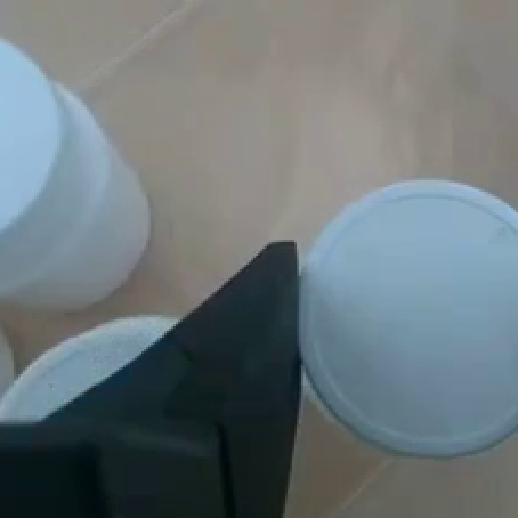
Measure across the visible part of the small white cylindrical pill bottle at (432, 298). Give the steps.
Physical span ≈ 3.6 cm
Edge pixels: (432, 181), (432, 455)
Span in pixels = 455 - 181 = 274 px
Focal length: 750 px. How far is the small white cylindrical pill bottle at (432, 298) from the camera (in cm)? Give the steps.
Distance = focal length × physical span / span in pixels = 750 × 3.6 / 274 = 9.9 cm
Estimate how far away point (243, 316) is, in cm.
8.2
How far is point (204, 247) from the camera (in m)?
0.181
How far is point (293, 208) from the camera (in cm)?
18.6
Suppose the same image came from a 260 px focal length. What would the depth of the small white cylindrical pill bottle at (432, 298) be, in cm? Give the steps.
Distance = focal length × physical span / span in pixels = 260 × 3.6 / 274 = 3.4 cm
